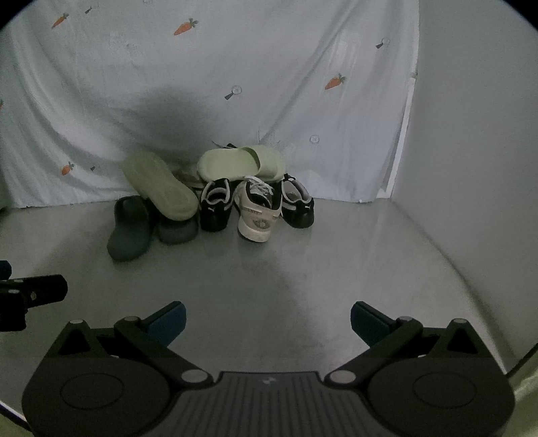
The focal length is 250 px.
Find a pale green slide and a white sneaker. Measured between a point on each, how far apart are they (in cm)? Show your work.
Pale green slide: at (260, 161), depth ≈ 61.6 cm
White sneaker: at (258, 201), depth ≈ 53.1 cm
Difference in the image plane ≈ 11.7 cm
Depth difference = 61.6 - 53.1 = 8.5 cm
Total distance = √(difference in the image plane² + depth difference²) = √(11.7² + 8.5²) = 14.5 cm
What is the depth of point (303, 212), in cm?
58.5
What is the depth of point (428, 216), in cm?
63.5
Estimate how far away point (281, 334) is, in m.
0.36
